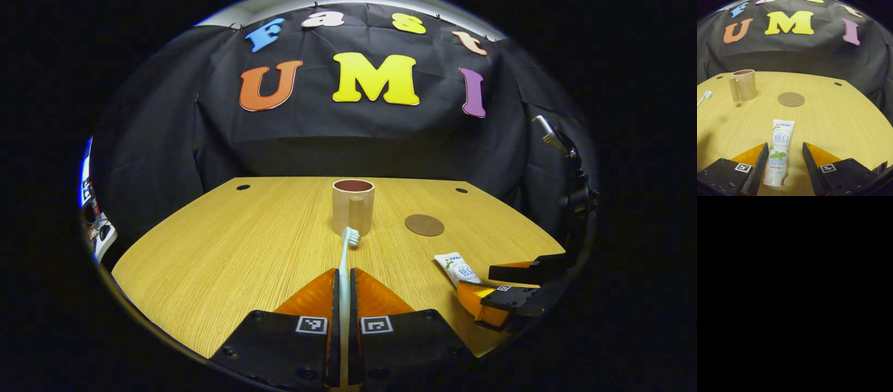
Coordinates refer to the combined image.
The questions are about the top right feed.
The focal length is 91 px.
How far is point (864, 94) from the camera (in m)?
0.574
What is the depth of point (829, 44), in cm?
43.5
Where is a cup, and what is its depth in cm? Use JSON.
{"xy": [743, 85], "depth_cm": 26.2}
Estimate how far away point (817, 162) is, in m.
0.080
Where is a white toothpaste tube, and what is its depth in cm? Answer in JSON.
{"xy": [779, 147], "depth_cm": 14.3}
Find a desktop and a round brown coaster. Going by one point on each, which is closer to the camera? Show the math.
Desktop: at (846, 121), depth ≈ 22.8 cm
Round brown coaster: at (791, 99), depth ≈ 31.6 cm
Comparison: 22.8 < 31.6
Closer: desktop
